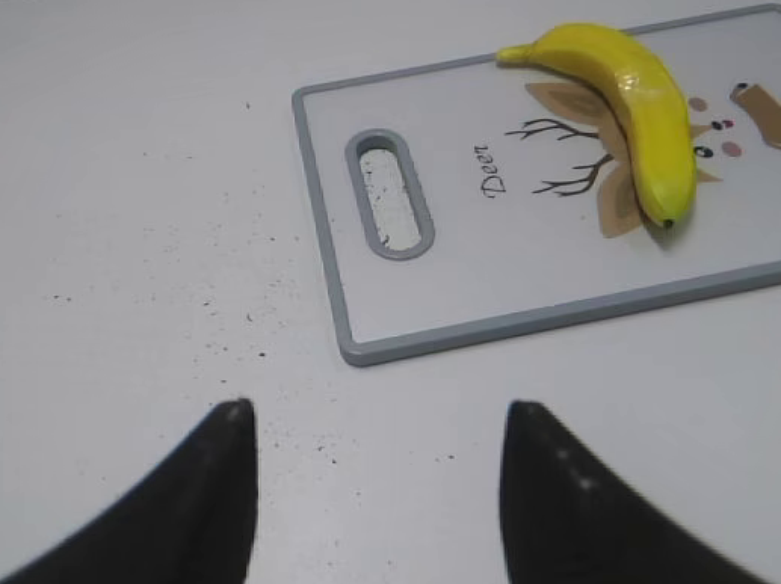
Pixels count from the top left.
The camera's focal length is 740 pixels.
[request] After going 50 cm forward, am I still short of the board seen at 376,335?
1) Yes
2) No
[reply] 2
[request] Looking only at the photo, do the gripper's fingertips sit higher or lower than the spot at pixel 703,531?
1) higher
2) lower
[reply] 1
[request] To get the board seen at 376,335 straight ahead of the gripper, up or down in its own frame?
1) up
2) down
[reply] 2
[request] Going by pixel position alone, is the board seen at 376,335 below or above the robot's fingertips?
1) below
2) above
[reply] 2
